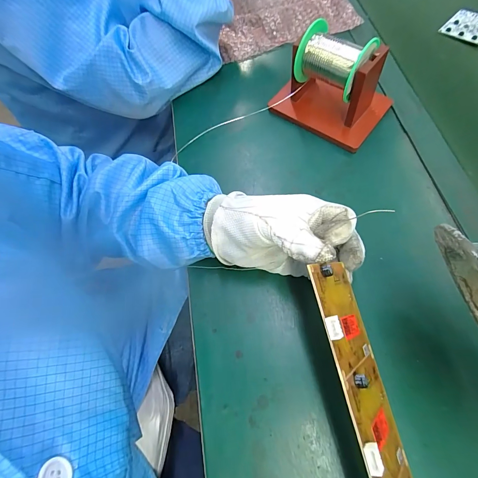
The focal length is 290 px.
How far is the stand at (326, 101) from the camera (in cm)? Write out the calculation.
Edges: (267, 103), (392, 103)
Physical span ≈ 15.5 cm
Span in pixels = 392 − 267 = 125 px
Depth = focal length × physical span ÷ span in pixels = 290 × 15.5 ÷ 125 = 36.0 cm
